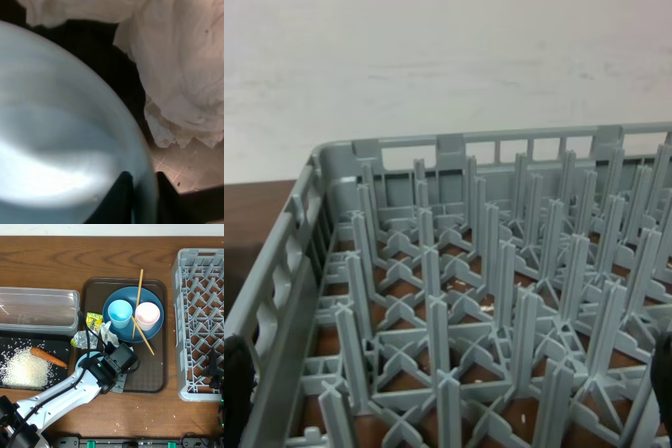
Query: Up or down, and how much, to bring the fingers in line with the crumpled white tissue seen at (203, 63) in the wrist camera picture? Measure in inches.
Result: It's 2.0 inches up.
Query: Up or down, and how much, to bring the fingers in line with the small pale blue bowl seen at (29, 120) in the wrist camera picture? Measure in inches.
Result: It's 0.8 inches up.
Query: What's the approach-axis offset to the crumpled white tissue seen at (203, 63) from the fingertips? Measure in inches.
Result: Roughly 0.5 inches ahead of the tips.
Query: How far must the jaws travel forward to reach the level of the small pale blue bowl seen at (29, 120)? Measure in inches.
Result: About 0.8 inches.
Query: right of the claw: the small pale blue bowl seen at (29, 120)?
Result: No.
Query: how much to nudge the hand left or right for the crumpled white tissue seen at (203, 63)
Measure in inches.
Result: Estimate: 1.0 inches right.
